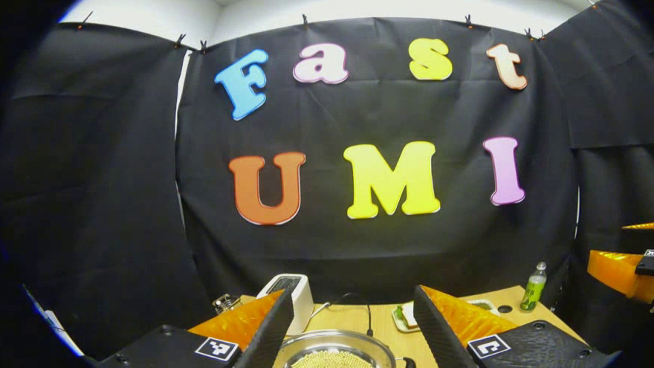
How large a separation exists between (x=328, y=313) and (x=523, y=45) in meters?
1.466

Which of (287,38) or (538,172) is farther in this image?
(287,38)

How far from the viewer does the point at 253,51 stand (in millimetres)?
851

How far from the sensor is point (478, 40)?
67.7 cm

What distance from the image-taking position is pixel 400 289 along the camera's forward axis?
0.753m

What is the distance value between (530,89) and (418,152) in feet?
1.940

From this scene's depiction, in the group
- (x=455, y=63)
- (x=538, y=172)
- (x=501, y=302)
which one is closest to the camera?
(x=501, y=302)

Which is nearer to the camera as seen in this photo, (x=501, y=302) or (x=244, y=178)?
(x=501, y=302)

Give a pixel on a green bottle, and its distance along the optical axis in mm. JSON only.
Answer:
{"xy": [535, 286], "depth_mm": 403}

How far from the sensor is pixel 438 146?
0.749m

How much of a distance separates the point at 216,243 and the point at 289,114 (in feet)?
2.076

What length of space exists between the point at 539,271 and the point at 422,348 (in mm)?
399

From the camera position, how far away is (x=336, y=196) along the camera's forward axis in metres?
0.805

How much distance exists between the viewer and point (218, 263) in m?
0.860

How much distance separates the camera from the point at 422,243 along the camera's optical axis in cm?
74.7

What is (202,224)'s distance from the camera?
0.858 meters

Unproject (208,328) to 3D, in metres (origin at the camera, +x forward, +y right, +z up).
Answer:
(0.081, -0.059, -0.075)

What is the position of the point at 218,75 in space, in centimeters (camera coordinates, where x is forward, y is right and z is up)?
(87.5, -49.9, 54.1)
